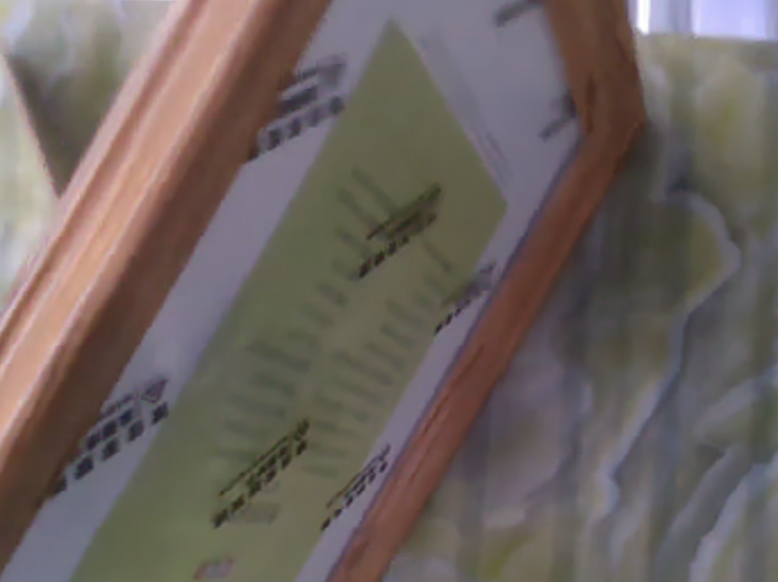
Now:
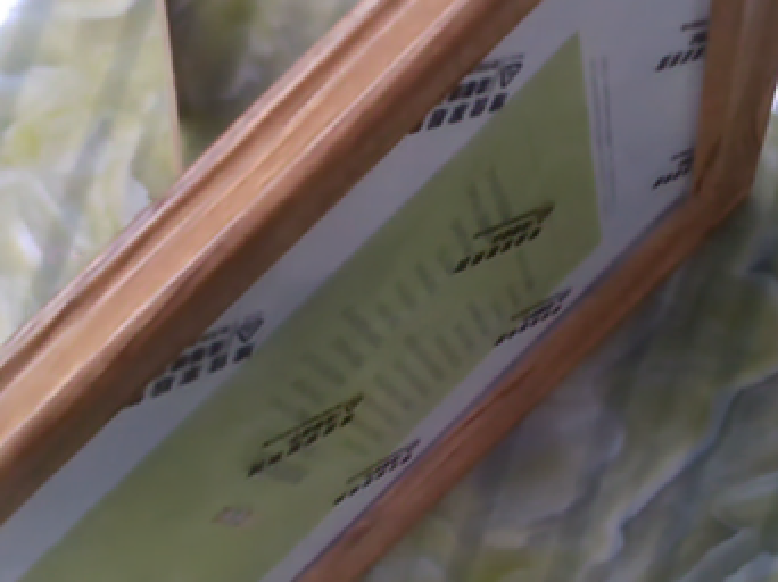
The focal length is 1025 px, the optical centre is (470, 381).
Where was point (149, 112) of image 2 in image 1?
[44, 202]
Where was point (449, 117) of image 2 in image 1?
[286, 134]
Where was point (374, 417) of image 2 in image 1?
[330, 437]
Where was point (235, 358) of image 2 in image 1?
[152, 420]
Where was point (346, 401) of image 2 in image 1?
[293, 430]
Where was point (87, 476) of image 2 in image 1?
[37, 572]
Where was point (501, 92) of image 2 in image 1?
[334, 95]
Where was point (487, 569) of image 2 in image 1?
[495, 551]
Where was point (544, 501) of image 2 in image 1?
[531, 470]
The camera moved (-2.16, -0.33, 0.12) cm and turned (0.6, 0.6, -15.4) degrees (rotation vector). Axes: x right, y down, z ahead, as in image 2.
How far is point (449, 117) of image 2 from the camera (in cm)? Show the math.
Match in image 1: (286, 134)
Lens distortion: small
Corrected for the turn = (286, 134) rotated by (-0.6, -0.6, 15.4) degrees = (346, 103)
Shift in x = 346 - 449 = -103 px
Pixels from centre = 346 - 470 = -124 px
Depth = (focal length * move right - pixels from centre * move ahead) / shift = (1025 * (-2.16) - (-124) * 0.12) / (-103) = (-2214 - (-14.88)) / (-103) = -2199.12 / (-103) = 21.4 cm
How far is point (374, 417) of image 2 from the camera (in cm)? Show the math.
Match in image 1: (330, 437)
Lens distortion: small
Corrected for the turn = (330, 437) rotated by (-0.6, -0.6, 15.4) degrees = (308, 407)
Shift in x = 308 - 374 = -66 px
Pixels from centre = 308 - 470 = -162 px
Depth = (focal length * move right - pixels from centre * move ahead) / shift = (1025 * (-2.16) - (-162) * 0.12) / (-66) = (-2214 - (-19.44)) / (-66) = -2194.56 / (-66) = 33.3 cm
